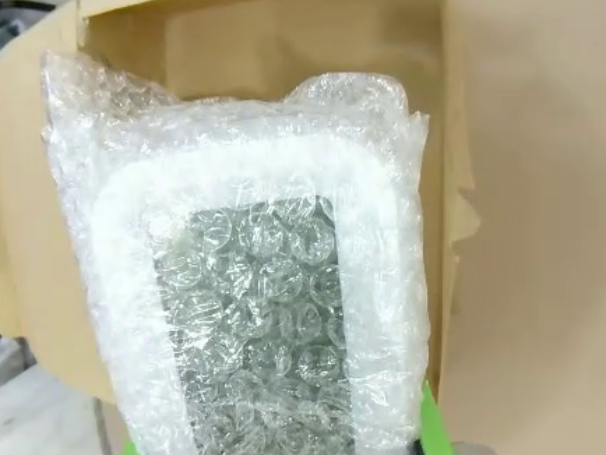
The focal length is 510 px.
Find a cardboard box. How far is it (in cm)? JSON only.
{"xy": [245, 25], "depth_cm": 28.6}
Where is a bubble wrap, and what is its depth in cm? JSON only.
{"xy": [245, 233], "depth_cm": 10.1}
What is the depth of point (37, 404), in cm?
144.0
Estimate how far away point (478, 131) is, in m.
0.264
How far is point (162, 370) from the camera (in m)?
0.109
